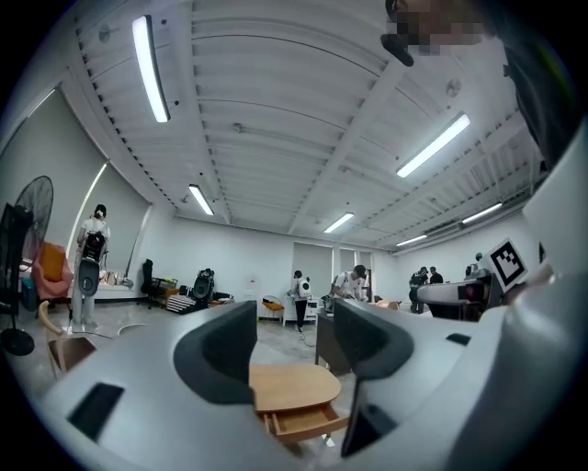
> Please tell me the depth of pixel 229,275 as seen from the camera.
3.59 metres
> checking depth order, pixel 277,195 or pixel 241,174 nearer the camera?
pixel 241,174
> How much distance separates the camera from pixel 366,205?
2.84 metres
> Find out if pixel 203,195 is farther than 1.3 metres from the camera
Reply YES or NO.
YES
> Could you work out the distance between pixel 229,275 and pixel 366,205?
3.92 metres
